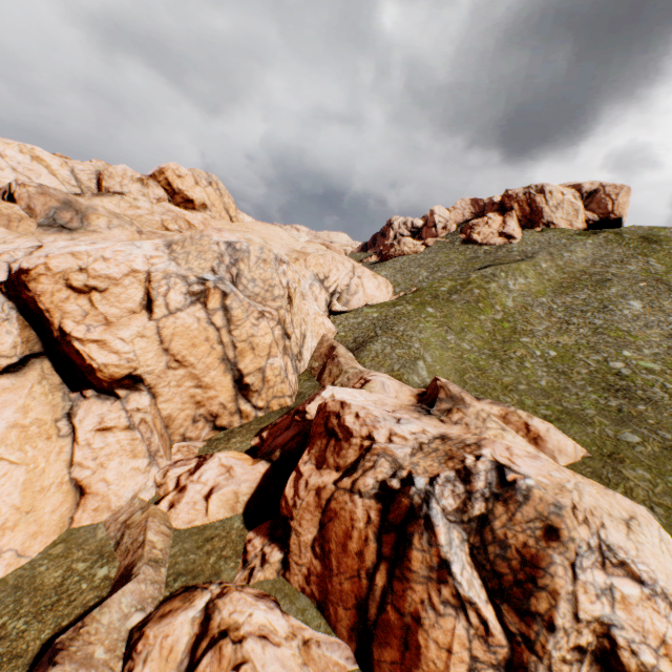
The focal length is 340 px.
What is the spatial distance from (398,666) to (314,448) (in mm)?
9535

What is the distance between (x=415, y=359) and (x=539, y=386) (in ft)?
39.1

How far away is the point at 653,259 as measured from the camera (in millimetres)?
59750

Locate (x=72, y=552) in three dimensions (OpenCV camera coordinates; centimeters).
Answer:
(-1300, 1072, 1661)

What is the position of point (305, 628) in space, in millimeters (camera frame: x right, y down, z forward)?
(-1212, 11443, 13148)

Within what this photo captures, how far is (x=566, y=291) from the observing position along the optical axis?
2029 inches

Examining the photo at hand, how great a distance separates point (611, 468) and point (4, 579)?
3357cm

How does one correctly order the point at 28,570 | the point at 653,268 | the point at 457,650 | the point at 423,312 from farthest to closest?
the point at 653,268
the point at 423,312
the point at 28,570
the point at 457,650

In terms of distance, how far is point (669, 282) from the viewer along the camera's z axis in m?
51.0

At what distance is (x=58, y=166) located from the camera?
126ft

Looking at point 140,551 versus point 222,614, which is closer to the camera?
point 222,614

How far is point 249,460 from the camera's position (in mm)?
22531

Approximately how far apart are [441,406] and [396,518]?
44.9 ft

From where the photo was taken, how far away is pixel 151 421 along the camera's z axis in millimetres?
21656

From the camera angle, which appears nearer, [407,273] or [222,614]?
[222,614]

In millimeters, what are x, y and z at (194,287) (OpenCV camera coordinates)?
(-9989, -3453, 23766)

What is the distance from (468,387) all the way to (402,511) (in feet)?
70.9

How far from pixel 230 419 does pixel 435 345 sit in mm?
22589

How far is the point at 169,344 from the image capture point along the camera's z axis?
22.7 meters

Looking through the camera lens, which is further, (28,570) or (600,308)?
(600,308)

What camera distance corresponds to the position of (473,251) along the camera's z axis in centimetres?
7675

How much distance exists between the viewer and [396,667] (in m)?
11.3

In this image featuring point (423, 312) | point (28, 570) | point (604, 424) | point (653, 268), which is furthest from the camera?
point (653, 268)
